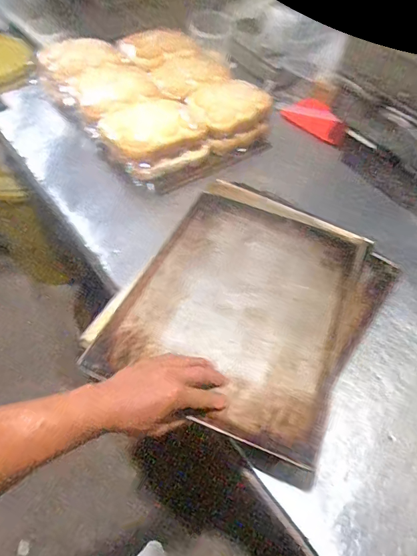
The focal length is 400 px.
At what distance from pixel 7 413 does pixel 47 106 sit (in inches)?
31.13

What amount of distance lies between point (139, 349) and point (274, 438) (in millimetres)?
216

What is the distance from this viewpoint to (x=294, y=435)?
0.497m

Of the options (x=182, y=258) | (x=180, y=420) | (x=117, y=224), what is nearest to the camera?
(x=180, y=420)

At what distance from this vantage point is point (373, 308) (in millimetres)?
698

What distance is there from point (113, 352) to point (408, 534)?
0.450 m

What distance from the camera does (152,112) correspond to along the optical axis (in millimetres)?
846

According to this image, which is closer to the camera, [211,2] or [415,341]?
[415,341]

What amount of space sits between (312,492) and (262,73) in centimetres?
99.3

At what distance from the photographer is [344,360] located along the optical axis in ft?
2.107

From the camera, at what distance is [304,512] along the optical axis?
1.743 feet

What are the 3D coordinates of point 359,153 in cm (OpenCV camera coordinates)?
(34.8, -28.6, 90.8)

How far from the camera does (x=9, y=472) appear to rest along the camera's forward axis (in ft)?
1.242

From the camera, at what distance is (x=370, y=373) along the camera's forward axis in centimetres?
64.7

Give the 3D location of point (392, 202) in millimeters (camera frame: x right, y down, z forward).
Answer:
(412, -170, 884)

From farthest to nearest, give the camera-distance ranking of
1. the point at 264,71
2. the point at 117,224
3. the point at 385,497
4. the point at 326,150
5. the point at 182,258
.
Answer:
the point at 264,71 > the point at 326,150 > the point at 117,224 > the point at 182,258 > the point at 385,497

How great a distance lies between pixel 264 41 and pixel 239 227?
583 millimetres

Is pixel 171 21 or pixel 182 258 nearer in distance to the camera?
pixel 182 258

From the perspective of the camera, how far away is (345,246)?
0.749 metres

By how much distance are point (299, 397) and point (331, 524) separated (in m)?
0.169

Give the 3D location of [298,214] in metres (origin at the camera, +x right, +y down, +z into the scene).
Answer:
(0.181, -0.129, 0.797)

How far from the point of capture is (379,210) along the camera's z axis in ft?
2.939

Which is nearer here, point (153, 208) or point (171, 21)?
point (153, 208)
